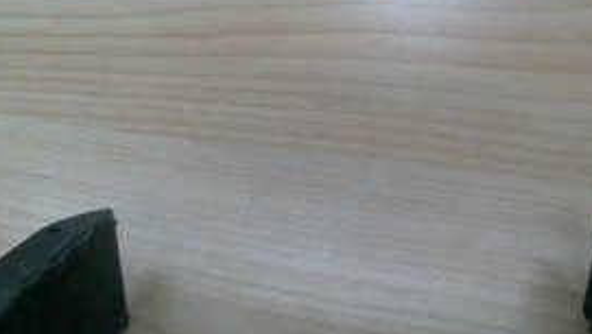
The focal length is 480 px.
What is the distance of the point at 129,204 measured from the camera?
113 mm

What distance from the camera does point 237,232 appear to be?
0.356 ft

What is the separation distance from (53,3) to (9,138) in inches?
1.89

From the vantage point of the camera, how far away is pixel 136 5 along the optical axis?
146 millimetres

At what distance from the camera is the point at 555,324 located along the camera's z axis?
9.5 centimetres

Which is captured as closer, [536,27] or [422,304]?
[422,304]

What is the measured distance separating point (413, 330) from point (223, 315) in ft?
0.13

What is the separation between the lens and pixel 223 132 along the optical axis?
0.402 feet

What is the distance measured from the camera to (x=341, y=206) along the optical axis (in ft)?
0.36

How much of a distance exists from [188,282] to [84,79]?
0.219 ft

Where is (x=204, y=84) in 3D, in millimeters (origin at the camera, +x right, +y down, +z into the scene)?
(-25, -22, 130)

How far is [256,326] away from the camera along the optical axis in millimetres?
98

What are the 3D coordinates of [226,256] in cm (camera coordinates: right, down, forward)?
(-1.5, 2.0, 10.6)

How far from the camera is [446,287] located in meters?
0.10

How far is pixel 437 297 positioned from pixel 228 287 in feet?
0.15

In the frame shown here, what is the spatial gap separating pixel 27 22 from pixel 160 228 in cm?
8.0

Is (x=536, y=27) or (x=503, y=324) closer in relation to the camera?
(x=503, y=324)

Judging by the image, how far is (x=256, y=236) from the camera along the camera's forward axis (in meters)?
0.11

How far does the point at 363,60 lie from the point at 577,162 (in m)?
0.06

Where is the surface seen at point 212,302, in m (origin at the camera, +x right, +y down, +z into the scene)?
(-0.018, 0.029, 0.101)

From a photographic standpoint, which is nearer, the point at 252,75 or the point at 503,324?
the point at 503,324
